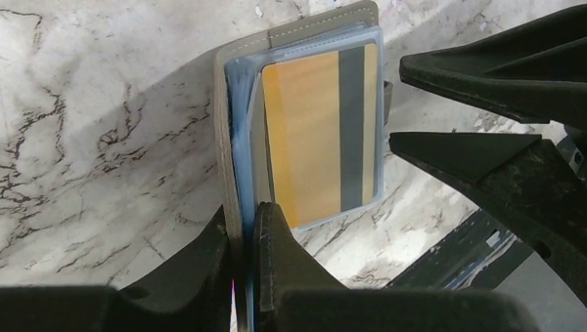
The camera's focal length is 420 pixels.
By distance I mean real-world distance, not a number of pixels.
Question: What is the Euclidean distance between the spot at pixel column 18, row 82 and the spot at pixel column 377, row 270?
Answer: The Euclidean distance from the spot at pixel column 18, row 82 to the spot at pixel column 377, row 270 measures 24.3 centimetres.

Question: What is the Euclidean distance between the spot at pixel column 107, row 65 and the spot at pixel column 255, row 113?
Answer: The Euclidean distance from the spot at pixel column 107, row 65 to the spot at pixel column 255, row 113 measures 5.6 centimetres.

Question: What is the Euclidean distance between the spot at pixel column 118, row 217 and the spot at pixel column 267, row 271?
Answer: The Euclidean distance from the spot at pixel column 118, row 217 to the spot at pixel column 267, row 271 measures 10.7 centimetres.

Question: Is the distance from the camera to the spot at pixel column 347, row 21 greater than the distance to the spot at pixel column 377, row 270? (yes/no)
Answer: no

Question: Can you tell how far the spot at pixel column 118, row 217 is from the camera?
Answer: The range from the camera to the spot at pixel column 118, row 217 is 17.0 centimetres.

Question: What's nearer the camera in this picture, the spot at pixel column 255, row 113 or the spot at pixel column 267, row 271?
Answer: In the depth comparison of the spot at pixel column 255, row 113 and the spot at pixel column 267, row 271, the closer one is the spot at pixel column 267, row 271.

